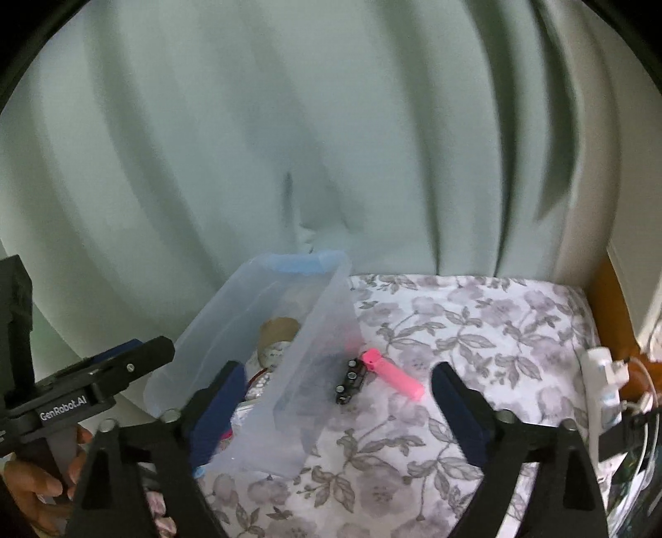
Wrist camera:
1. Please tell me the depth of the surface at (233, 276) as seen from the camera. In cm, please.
40.1 cm or so.
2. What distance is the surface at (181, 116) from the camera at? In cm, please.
Roughly 30.1 cm from the viewpoint.
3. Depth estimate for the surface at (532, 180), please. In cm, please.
24.3 cm or so.
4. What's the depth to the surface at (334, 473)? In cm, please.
Estimated at 26.5 cm.
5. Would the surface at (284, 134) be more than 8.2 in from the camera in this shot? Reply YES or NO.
YES
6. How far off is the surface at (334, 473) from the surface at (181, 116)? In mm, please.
Best guess: 604 mm.
